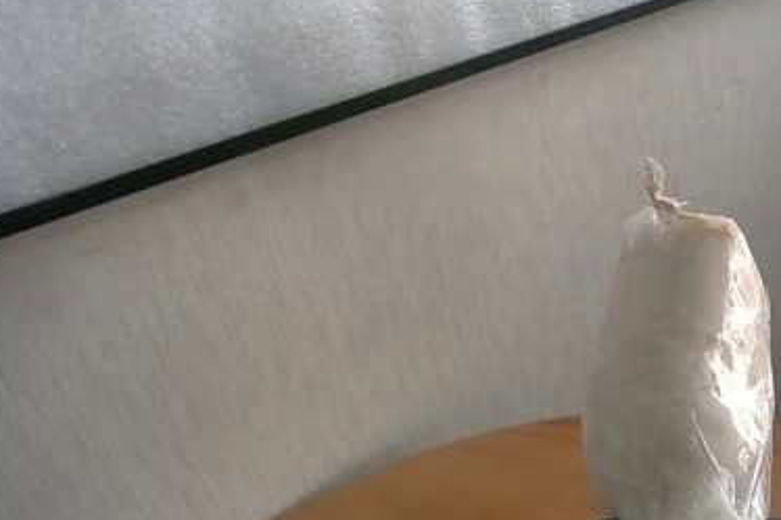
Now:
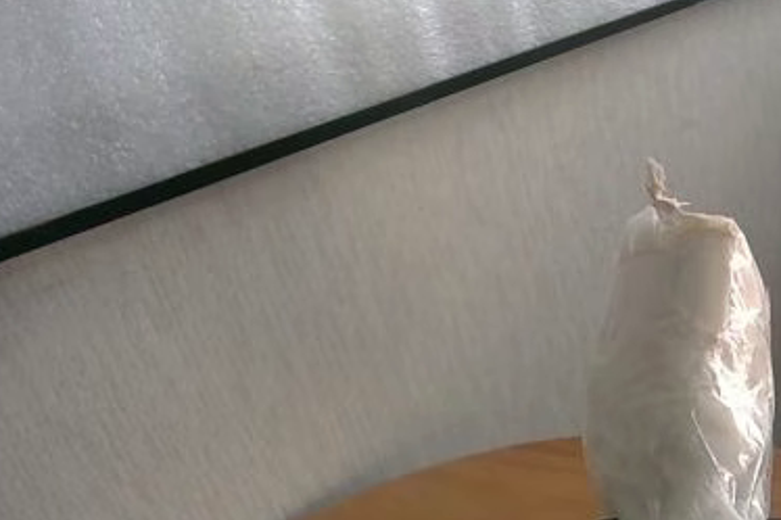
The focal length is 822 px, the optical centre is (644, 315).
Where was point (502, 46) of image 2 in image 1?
[540, 23]
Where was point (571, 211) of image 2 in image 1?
[602, 191]
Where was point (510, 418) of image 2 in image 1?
[538, 395]
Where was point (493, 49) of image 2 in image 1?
[531, 25]
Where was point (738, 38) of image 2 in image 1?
[770, 22]
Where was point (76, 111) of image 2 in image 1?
[126, 74]
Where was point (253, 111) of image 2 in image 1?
[297, 80]
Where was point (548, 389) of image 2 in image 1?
[576, 368]
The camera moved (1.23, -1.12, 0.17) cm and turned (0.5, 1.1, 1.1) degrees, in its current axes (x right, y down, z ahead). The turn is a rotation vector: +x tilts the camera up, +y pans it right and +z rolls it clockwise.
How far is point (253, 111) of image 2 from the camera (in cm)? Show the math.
In image 1: (297, 80)
Lens distortion: small
Corrected for the turn = (297, 80) rotated by (-0.5, -1.1, -1.1) degrees = (275, 93)
Disparity in x = 275 − 253 = 22 px
Pixels from centre = 275 − 644 = -369 px
Depth = (focal length × move right − pixels from centre × move ahead) ÷ disparity = (822 × 1.23 − (-369) × 0.17) ÷ 22 = (1011.06 − (-62.73)) ÷ 22 = 1073.79 ÷ 22 = 48.8 cm
